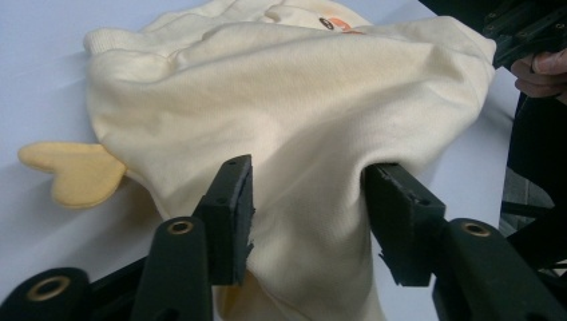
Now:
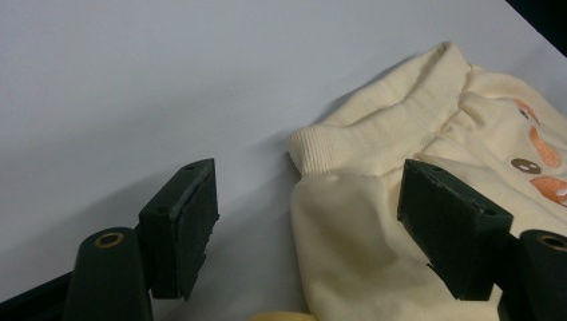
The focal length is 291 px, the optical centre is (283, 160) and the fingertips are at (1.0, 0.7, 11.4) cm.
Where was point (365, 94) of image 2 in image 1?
[175, 13]
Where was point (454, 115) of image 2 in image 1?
[258, 19]
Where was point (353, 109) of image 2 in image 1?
[159, 22]
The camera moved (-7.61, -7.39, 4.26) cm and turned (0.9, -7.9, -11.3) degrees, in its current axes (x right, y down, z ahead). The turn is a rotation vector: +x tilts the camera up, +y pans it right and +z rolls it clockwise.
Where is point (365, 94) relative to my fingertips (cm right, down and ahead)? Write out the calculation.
Match in image 1: (175, 13)
Lens distortion: small
With the camera's turn undone = (175, 13) rotated by (-0.9, 7.9, 11.3) degrees = (248, 10)
Parallax in x = 248 - 365 = -117 px
Pixels from centre = 248 - 283 = -35 px
Depth = (focal length × move right - pixels from centre × move ahead) / parallax = (291 × (-7.61) - (-35) × 4.26) / (-117) = (-2214.51 - (-149.1)) / (-117) = -2065.41 / (-117) = 17.7 cm
Right of the camera = (x - centre x) × depth / focal length = (365 - 283) × 17.7 / 291 = 5.0 cm
Down from the camera = (y - centre y) × depth / focal length = (94 - 160) × 17.7 / 291 = -4.0 cm
Offset = (right, down, depth) - fingertips = (5.0, -4.0, 17.7) - (1.0, 0.7, 11.4) = (4.0, -4.7, 6.3) cm
Would the fingertips close on that exact spot? no
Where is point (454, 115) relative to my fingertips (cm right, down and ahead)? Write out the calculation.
Match in image 1: (258, 19)
Lens distortion: small
With the camera's turn undone = (258, 19) rotated by (-0.9, 7.9, 11.3) degrees = (326, 26)
Parallax in x = 326 - 454 = -128 px
Pixels from centre = 326 - 283 = 43 px
Depth = (focal length × move right - pixels from centre × move ahead) / parallax = (291 × (-7.61) - 43 × 4.26) / (-128) = (-2214.51 - 183.18) / (-128) = -2397.69 / (-128) = 18.7 cm
Right of the camera = (x - centre x) × depth / focal length = (454 - 283) × 18.7 / 291 = 11.0 cm
Down from the camera = (y - centre y) × depth / focal length = (115 - 160) × 18.7 / 291 = -2.9 cm
Offset = (right, down, depth) - fingertips = (11.0, -2.9, 18.7) - (1.0, 0.7, 11.4) = (10.0, -3.6, 7.3) cm
Would the fingertips close on that exact spot? no
